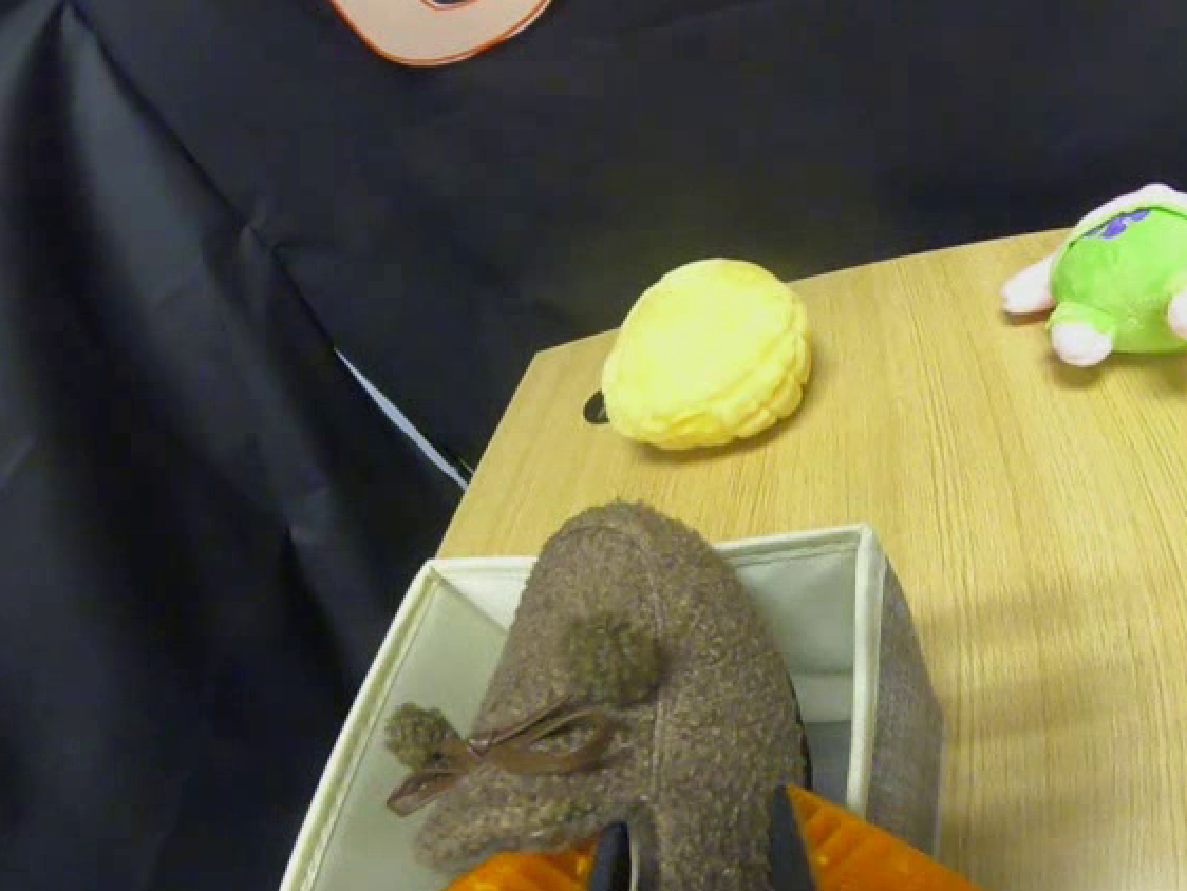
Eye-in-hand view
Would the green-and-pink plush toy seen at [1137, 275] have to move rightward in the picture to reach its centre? no
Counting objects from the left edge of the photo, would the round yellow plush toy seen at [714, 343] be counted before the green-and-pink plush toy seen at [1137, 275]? yes
